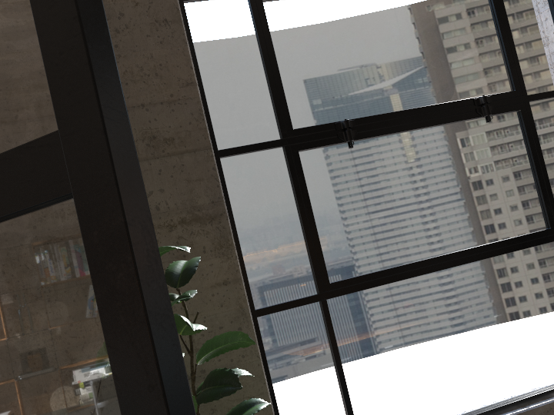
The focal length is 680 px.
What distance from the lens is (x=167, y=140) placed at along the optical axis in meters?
2.49

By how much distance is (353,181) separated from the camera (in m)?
2.78

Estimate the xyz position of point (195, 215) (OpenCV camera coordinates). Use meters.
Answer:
(-0.30, 0.03, 2.48)

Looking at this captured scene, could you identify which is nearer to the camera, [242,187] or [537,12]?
[242,187]

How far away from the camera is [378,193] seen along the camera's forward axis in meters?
2.81

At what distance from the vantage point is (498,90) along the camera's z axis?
3064 millimetres

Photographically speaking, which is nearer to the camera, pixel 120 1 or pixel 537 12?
pixel 120 1

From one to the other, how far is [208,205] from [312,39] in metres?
0.84

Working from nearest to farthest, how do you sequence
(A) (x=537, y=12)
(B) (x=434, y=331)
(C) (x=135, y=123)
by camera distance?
(C) (x=135, y=123)
(B) (x=434, y=331)
(A) (x=537, y=12)

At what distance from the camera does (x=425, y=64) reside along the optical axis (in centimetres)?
297

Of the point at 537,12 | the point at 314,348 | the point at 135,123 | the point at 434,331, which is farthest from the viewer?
the point at 537,12

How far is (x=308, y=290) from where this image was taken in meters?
2.65

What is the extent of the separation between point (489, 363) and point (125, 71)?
187 centimetres

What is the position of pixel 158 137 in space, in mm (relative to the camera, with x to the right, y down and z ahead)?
(-433, -256, 2480)

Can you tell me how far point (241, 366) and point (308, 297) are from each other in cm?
39

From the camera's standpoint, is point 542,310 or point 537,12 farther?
point 537,12

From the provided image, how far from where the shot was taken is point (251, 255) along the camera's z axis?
2601 millimetres

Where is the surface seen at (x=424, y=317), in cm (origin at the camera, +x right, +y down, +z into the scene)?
(60, 45, 279)

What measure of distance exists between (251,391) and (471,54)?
5.70 feet

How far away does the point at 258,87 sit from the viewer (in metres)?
2.71

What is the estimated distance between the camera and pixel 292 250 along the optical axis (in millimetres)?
2654

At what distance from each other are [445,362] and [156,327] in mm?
2489

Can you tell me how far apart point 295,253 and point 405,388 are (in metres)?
0.70
